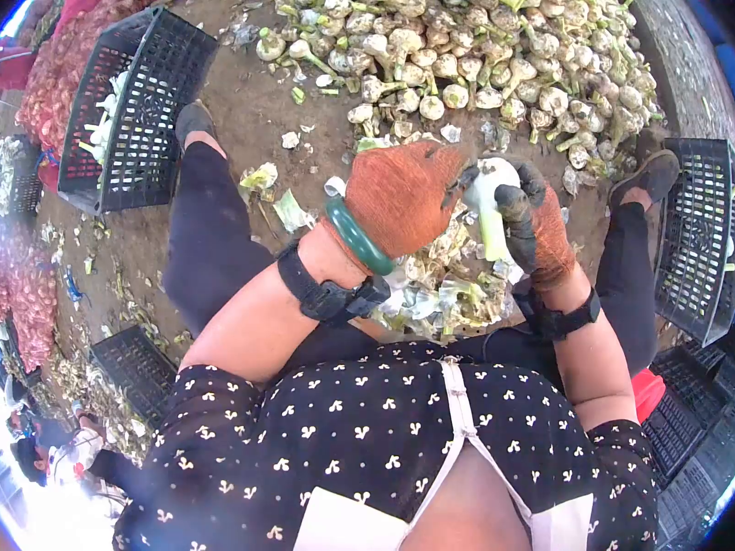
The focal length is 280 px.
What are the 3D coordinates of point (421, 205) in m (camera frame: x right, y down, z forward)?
(0.034, -0.044, 0.173)

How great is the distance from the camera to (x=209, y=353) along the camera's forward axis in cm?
20.6

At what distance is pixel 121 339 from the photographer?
581mm

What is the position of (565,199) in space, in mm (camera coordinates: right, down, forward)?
(437, -165, 495)

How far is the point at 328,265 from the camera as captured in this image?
202 millimetres

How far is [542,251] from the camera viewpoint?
0.705 feet

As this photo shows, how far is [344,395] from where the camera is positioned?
0.183 m

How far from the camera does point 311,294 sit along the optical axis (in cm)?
20.8

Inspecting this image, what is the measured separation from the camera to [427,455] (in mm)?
146

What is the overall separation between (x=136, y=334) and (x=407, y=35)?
101.4 cm

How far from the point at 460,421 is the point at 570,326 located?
16.2 centimetres

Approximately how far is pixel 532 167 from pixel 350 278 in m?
0.195

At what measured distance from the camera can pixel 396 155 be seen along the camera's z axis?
17.2 cm

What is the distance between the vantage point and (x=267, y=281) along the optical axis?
0.708 ft

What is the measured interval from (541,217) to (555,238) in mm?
24

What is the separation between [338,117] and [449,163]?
0.418 meters

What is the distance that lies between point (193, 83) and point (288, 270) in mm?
594

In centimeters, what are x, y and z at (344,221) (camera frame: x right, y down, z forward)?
(-1.6, -3.9, 19.7)
